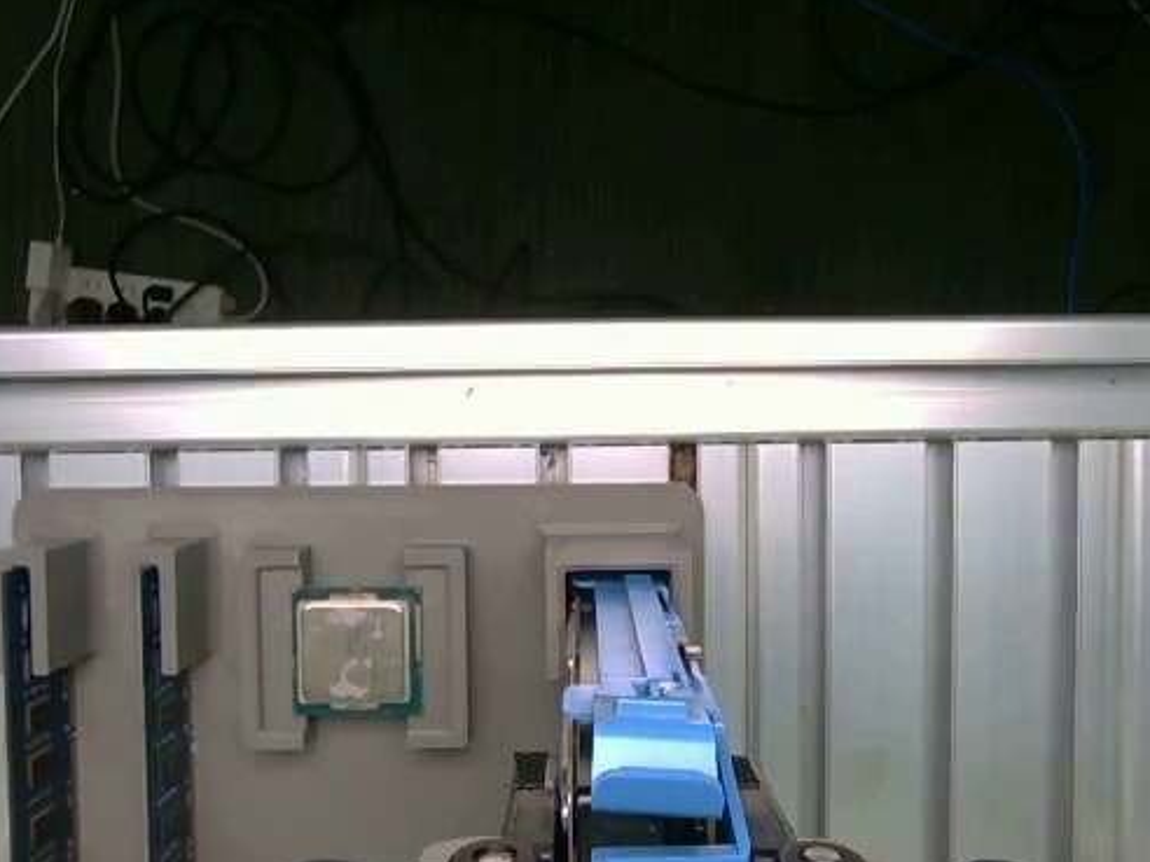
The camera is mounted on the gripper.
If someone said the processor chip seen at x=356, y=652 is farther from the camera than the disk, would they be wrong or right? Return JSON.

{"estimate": "right"}

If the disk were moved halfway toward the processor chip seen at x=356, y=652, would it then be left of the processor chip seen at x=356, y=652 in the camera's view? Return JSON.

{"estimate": "no"}

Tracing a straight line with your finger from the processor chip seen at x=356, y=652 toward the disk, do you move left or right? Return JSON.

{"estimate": "right"}

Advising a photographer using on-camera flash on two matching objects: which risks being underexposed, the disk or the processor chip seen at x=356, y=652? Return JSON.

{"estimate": "the processor chip"}

